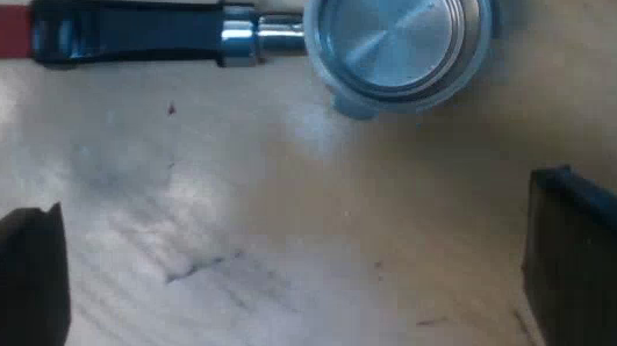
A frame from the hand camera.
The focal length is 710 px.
Tell me the width of the handle near (x=77, y=29) in the real world. (in cm)

2.1 cm

If you measured the handle near (x=77, y=29) with a tape, what would you get along its longest side (cm)?

6.7 cm

Quick one: depth of the handle near (x=77, y=29) (cm)?

24.9 cm

